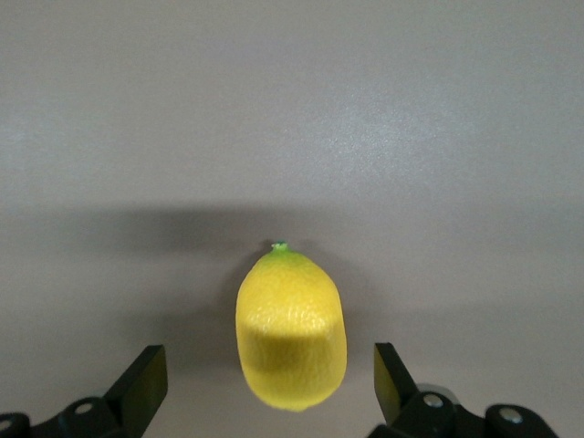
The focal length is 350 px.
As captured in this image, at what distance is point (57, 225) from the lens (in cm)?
22.0

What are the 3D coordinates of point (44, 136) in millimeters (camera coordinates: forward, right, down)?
(214, -153, -51)

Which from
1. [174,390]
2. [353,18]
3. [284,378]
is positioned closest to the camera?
[284,378]

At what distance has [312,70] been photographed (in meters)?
0.21

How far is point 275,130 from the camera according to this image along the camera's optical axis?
0.21 m

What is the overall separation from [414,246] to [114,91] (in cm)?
20.5

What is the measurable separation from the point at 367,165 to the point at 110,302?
183 millimetres

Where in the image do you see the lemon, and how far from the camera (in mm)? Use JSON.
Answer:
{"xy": [289, 330], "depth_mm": 166}

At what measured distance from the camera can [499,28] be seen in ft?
0.66

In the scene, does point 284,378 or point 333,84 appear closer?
point 284,378

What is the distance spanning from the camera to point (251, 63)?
20.7 cm

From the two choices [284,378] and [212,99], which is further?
[212,99]

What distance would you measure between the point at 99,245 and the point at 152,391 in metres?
0.12

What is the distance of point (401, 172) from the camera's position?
0.21 m

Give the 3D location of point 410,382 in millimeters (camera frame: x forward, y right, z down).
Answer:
(117, 39, 54)

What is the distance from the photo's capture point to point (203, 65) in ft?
0.68

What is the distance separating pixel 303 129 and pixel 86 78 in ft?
0.44

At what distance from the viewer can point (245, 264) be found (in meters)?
0.22
